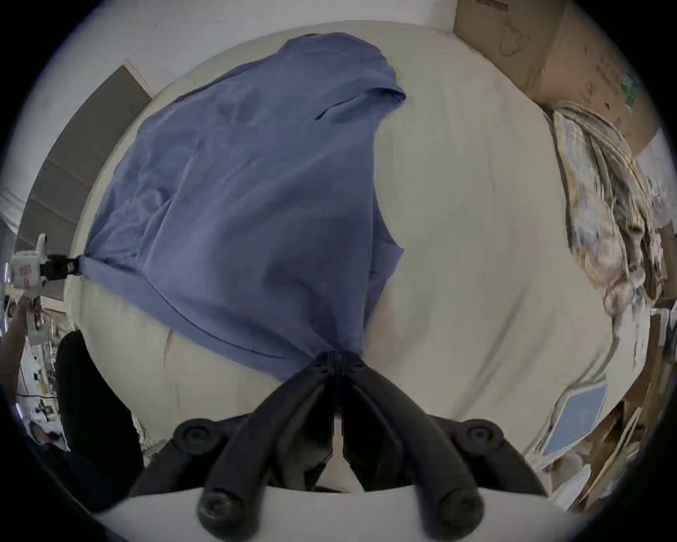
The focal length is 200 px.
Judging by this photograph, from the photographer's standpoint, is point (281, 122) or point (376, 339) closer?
point (376, 339)

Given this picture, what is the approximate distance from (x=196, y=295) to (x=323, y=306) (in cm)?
9.9

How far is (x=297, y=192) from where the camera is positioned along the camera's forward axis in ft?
0.454

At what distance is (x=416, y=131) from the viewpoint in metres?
0.142

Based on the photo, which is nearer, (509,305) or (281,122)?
(509,305)

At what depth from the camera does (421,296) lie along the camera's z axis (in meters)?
0.113

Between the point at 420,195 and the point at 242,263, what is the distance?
0.441 feet

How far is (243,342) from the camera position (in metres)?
0.122

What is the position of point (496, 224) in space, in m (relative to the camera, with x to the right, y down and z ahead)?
(0.118, -0.035, 0.117)

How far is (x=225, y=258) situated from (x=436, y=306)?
0.147m

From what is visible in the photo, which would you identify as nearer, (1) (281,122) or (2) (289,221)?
(2) (289,221)

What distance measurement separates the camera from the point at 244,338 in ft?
0.400

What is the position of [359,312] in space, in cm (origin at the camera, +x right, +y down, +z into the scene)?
(1.2, 2.4, 11.5)

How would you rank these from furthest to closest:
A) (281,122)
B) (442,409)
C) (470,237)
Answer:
(281,122) → (470,237) → (442,409)

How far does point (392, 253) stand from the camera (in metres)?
0.121

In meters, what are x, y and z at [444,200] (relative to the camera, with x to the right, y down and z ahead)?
(0.076, -0.050, 0.125)

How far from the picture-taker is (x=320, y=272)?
12.4 cm

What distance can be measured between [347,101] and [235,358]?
24.9 centimetres

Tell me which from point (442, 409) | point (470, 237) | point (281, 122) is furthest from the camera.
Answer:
point (281, 122)

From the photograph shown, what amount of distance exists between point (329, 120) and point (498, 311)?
20.9cm

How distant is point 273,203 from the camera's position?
0.454ft

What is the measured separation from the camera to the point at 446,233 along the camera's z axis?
120mm

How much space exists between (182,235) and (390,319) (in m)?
0.186
